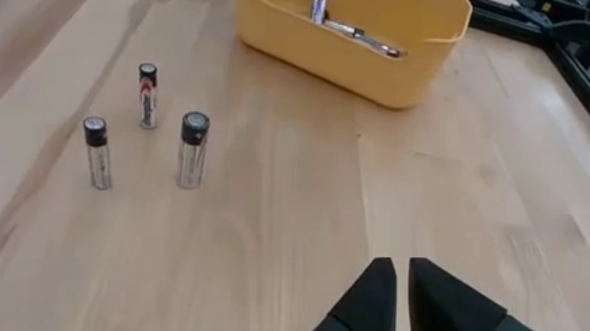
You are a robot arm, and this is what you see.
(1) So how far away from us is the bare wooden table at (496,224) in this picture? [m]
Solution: It's about 0.311 m away.
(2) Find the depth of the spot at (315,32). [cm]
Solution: The camera is 37.6 cm from the spot at (315,32).
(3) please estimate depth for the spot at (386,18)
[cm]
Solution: 46.2 cm, roughly.
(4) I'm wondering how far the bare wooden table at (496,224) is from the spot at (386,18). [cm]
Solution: Best guess: 25.0 cm.
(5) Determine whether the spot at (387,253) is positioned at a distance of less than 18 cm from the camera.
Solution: Nope
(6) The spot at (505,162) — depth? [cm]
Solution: 37.3 cm or so.
